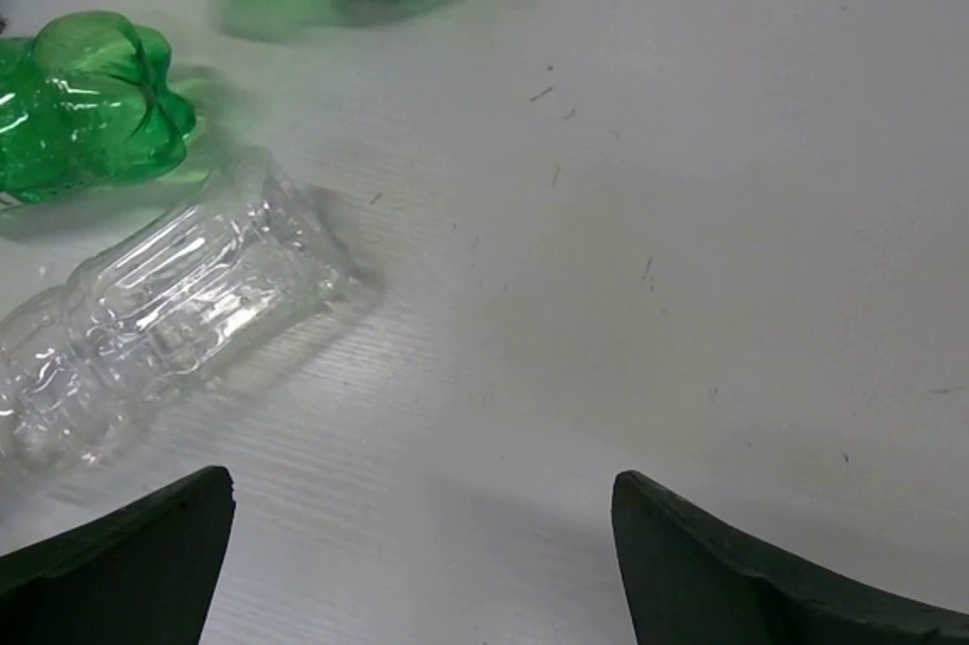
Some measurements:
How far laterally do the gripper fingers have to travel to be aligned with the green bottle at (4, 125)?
16.0 centimeters to the left to line up with the green bottle at (4, 125).
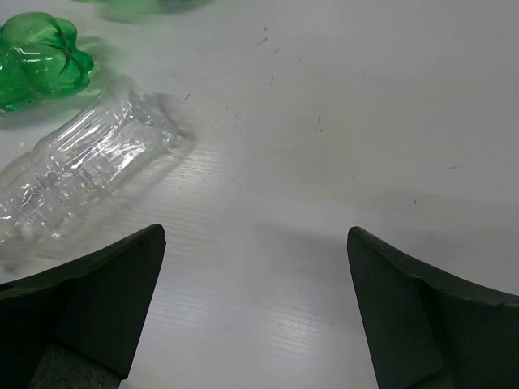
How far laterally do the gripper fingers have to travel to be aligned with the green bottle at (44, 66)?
16.3 centimeters to the left to line up with the green bottle at (44, 66).
